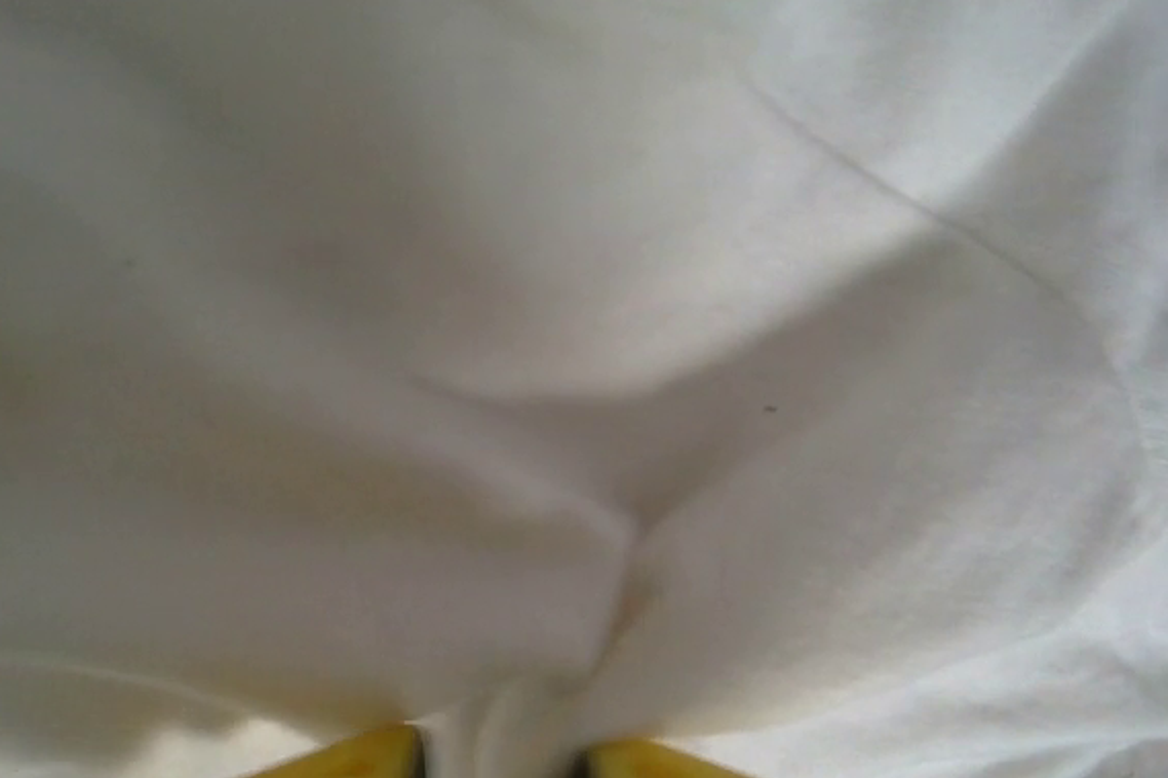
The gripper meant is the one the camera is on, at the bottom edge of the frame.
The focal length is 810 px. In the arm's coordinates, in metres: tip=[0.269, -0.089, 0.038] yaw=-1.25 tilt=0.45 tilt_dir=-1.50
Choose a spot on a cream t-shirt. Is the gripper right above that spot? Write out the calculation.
Cream t-shirt: pixel (512, 384)
Going straight down, the gripper lands at: (449, 669)
Error right in the image ≈ 0.013 m
Error up in the image ≈ 0.035 m
Image right, in the arm's axes = (cos(yaw), sin(yaw)) = (cos(-1.25), sin(-1.25)) = (0.315, -0.949)
Image up, in the arm's axes = (-sin(yaw), cos(yaw)) = (0.949, 0.315)
Move = error right · image right + error up · image up = 0.013 · (0.315, -0.949) + 0.035 · (0.949, 0.315) = (0.037, -0.001) m
Goal = tip + move = (0.269, -0.089) + (0.037, -0.001) = (0.306, -0.090) m
Distance to move = √(0.037² + (-0.001)²) = 0.037 m
Lined up (within 0.02 m)? 0.037 ≥ 0.02, so no
